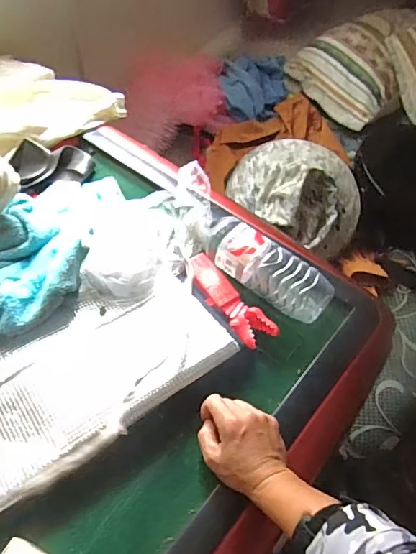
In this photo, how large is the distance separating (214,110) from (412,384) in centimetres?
85.4

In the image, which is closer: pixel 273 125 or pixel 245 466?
pixel 245 466

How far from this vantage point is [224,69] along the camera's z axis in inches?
52.56

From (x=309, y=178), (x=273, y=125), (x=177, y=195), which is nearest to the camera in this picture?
(x=177, y=195)

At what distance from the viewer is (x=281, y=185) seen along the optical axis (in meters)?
1.002

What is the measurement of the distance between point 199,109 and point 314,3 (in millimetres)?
509

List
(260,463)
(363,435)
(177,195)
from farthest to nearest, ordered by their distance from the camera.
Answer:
1. (363,435)
2. (177,195)
3. (260,463)

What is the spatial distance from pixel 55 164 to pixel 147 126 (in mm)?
537

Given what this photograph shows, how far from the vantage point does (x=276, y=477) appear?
45.1 cm

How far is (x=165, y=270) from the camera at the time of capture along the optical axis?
24.83 inches

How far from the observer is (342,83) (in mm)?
1350

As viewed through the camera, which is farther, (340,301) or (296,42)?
(296,42)

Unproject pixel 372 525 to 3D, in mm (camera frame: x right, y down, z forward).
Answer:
(132, 200, 365)

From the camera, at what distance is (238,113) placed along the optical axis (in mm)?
1306

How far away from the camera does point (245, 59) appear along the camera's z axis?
137.0cm

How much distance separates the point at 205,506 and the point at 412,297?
0.760 metres

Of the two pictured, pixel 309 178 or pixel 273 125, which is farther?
pixel 273 125

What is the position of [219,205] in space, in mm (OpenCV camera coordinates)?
(17, -107, 712)

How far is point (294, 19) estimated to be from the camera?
4.635ft

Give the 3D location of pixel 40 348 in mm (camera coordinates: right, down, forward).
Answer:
(-204, 87, 555)

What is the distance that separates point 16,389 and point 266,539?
0.327 metres

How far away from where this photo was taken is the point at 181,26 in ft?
3.928

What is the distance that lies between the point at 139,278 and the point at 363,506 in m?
0.346
